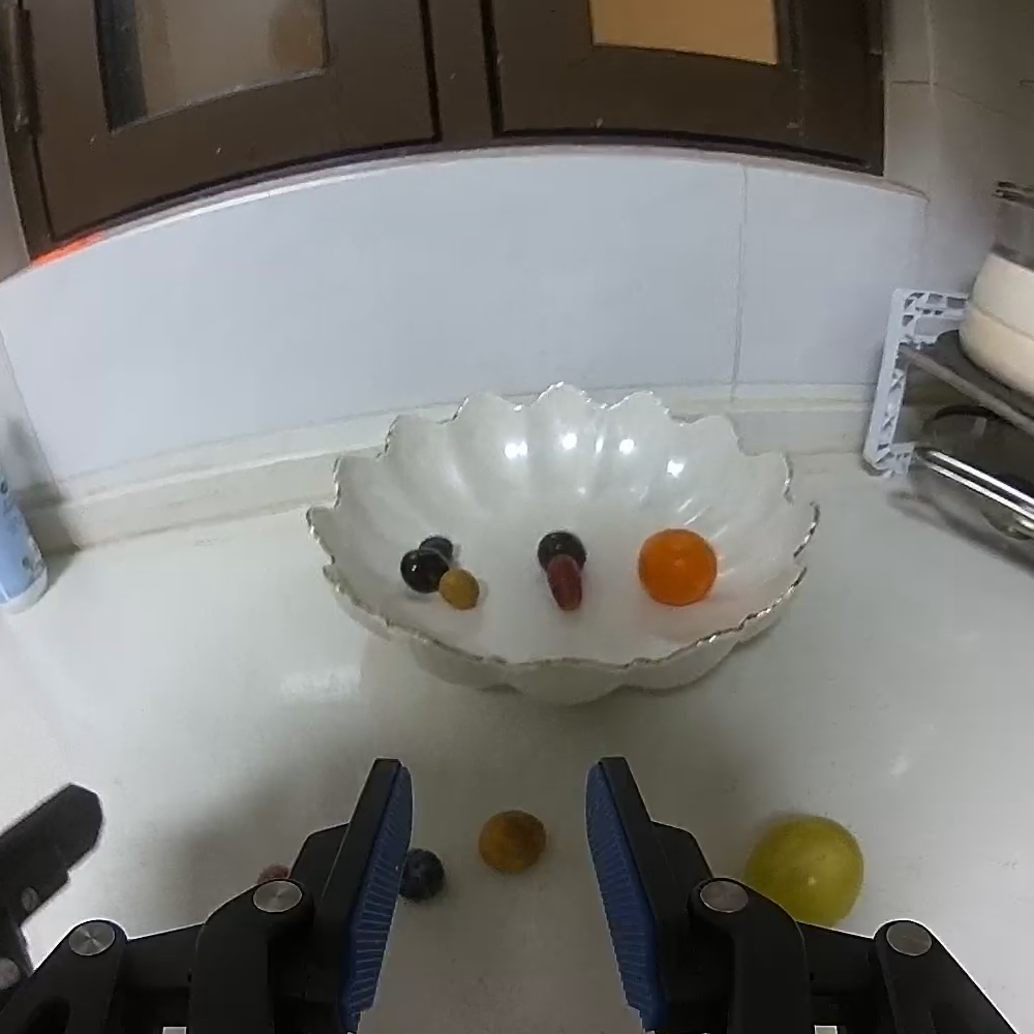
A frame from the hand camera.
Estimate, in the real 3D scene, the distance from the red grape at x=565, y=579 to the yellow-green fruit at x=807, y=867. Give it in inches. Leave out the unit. 8.1
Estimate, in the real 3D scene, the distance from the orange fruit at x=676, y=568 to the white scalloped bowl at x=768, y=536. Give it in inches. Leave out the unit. 2.3
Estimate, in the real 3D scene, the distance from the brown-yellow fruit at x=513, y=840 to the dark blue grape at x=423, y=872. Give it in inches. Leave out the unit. 1.5
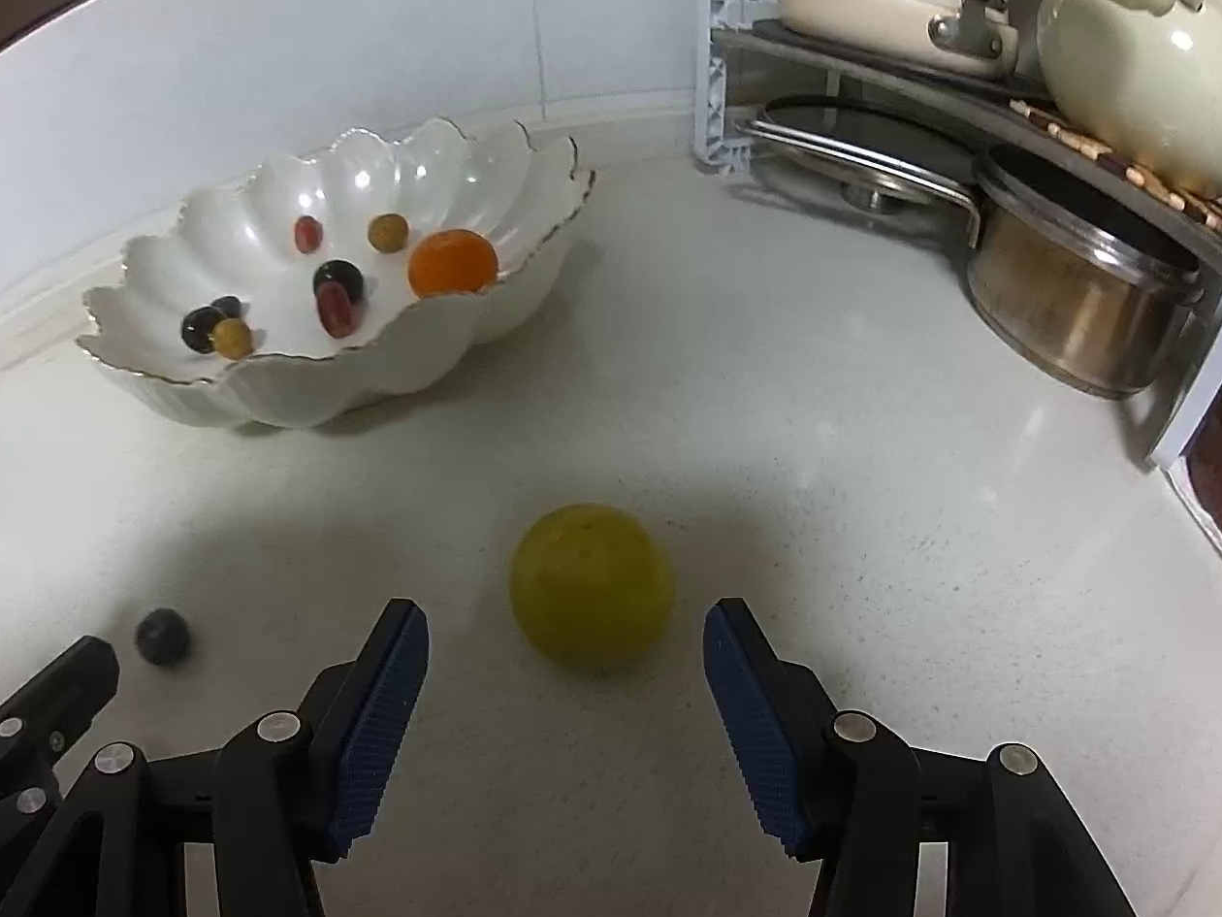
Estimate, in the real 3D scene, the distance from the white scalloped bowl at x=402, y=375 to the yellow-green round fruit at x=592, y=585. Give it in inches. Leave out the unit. 4.6
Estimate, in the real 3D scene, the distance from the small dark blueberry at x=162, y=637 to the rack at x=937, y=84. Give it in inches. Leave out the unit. 17.4
